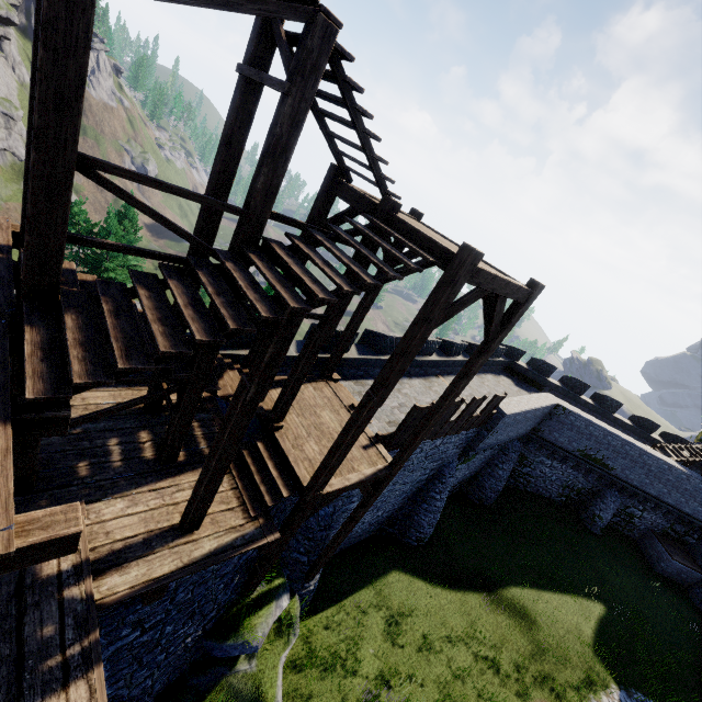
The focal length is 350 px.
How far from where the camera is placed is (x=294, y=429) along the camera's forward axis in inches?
367

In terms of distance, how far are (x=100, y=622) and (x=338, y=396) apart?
743 cm

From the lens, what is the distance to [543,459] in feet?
80.5

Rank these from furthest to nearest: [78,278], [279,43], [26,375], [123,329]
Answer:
[78,278], [279,43], [123,329], [26,375]

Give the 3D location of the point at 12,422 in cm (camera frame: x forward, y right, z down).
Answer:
(338, -325, 69)

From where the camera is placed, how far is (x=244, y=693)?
30.7 feet

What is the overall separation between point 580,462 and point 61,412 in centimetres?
2828

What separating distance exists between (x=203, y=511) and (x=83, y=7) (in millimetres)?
6840

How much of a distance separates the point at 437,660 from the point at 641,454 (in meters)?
18.9

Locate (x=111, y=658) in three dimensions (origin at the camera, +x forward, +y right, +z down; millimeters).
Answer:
(6438, -4396, 5643)

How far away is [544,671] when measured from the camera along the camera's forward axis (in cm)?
1483

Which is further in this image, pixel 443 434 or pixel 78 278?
pixel 443 434

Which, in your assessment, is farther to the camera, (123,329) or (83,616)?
(83,616)

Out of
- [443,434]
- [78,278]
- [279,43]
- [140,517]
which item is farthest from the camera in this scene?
[443,434]

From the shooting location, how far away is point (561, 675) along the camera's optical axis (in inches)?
585

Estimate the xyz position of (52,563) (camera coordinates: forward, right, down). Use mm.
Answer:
(5285, -4501, 3196)

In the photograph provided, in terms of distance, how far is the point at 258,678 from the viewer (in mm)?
9648

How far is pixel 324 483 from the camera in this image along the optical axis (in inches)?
295

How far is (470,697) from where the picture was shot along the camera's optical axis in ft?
42.4

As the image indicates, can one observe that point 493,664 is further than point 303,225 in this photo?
Yes

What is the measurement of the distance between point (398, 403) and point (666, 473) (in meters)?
21.7

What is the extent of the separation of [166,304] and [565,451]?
2649cm

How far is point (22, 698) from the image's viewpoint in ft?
13.7
